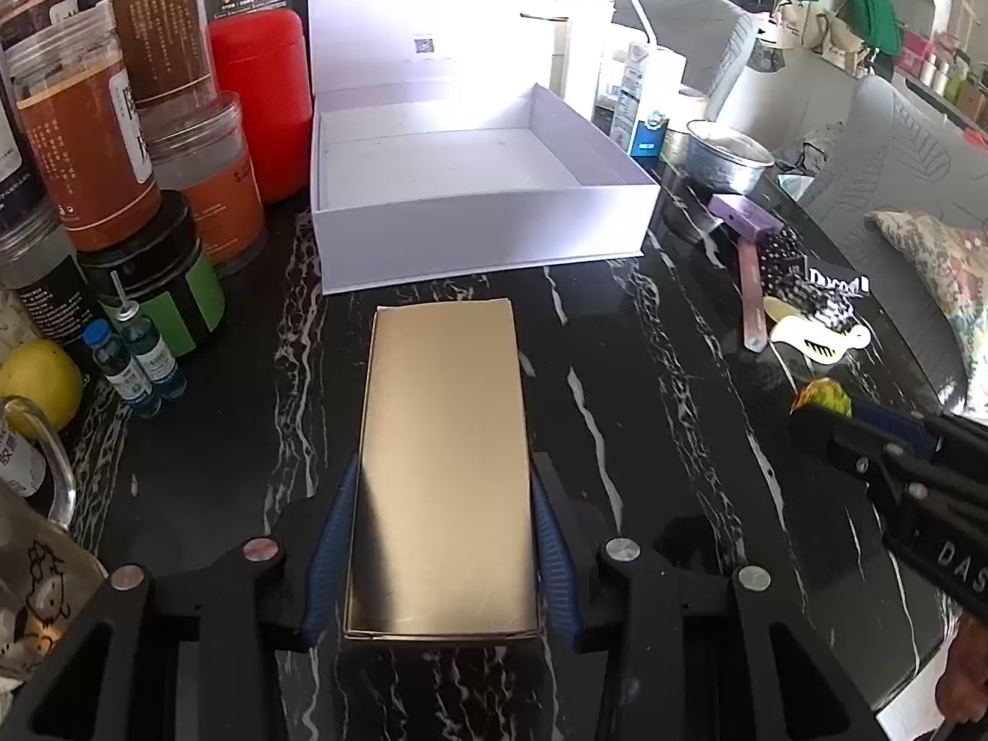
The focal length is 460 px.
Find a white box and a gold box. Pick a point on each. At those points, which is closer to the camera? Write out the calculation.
White box: pixel (431, 179), depth ≈ 36.4 cm
Gold box: pixel (444, 534), depth ≈ 10.2 cm
Comparison: 10.2 < 36.4
Closer: gold box
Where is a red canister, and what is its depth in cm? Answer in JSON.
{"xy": [257, 48], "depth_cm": 25.3}
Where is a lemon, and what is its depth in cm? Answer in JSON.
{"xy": [57, 398], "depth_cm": 18.7}
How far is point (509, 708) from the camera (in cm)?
13.1
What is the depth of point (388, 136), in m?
0.422
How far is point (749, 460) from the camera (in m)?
0.198
